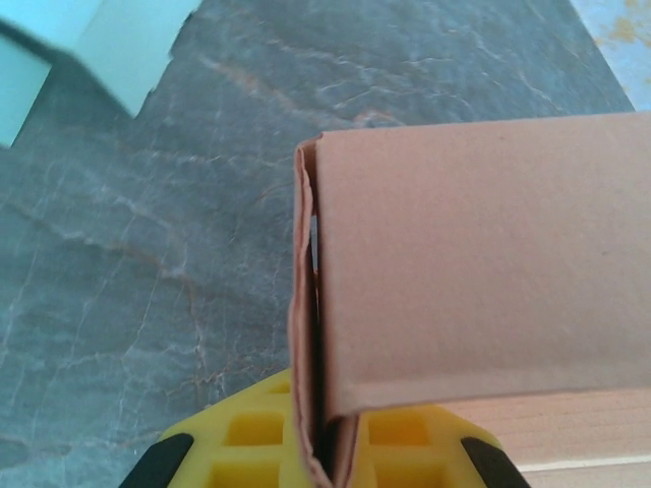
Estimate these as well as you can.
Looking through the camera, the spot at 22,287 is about 15.1 centimeters away.
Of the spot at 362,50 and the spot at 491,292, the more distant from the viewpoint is the spot at 362,50.
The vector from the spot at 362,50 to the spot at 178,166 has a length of 13.9 centimeters.
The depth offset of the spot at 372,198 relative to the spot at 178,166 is -11.4 centimeters.
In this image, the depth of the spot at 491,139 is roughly 7.8 centimeters.
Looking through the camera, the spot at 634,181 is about 7.4 centimeters away.
